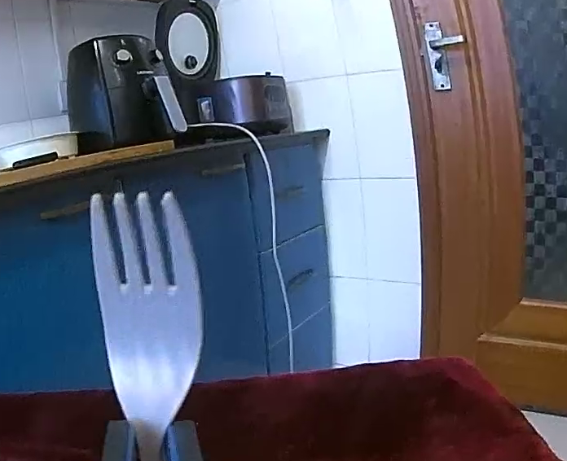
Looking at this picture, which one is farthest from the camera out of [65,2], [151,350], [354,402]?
[65,2]

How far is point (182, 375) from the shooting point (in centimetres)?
11.9

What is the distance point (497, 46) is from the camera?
1137 mm

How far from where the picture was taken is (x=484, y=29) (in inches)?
44.97

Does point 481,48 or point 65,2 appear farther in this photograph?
point 65,2

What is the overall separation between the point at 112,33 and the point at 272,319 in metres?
0.978

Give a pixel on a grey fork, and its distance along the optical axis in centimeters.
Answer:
[149, 306], 12.3 centimeters

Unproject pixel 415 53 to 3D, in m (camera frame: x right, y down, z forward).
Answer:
(0.369, -0.469, 1.246)

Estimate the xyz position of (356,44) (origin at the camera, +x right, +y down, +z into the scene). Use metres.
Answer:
(0.228, -0.521, 1.339)

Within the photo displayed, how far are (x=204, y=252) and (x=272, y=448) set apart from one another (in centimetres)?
69.8

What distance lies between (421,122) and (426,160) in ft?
0.330

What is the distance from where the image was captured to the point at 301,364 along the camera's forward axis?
139.2 cm

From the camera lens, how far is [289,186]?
4.276 feet

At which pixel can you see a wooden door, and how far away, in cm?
(528,70), 112.1 cm

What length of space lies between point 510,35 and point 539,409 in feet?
3.205

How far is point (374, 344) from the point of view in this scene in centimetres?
151.2

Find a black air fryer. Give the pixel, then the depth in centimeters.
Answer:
(116, 86), 104.1 centimeters

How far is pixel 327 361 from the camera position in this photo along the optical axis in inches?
60.80

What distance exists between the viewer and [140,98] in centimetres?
107.7

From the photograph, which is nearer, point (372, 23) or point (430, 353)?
point (372, 23)
